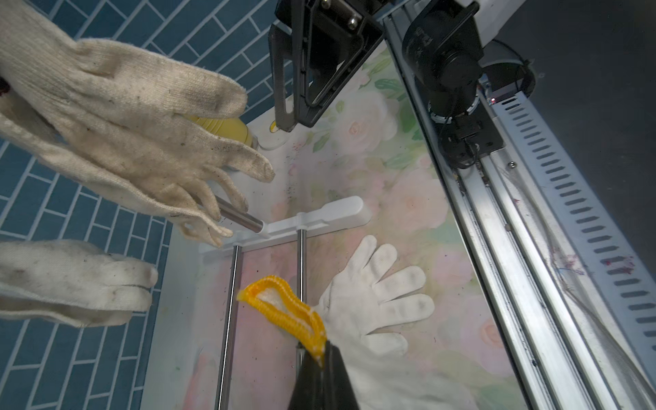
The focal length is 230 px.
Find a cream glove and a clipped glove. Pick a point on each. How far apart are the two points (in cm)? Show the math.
Cream glove: pixel (112, 94), depth ≈ 16.7 cm
Clipped glove: pixel (358, 306), depth ≈ 33.6 cm
Offset across the image ≈ 29.0 cm
Depth offset = 33.6 - 16.7 = 16.9 cm
Total distance = √(offset across the image² + depth offset²) = √(29.0² + 16.9²) = 33.6 cm
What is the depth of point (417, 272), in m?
0.318
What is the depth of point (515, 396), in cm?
24.2
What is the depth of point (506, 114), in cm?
33.5
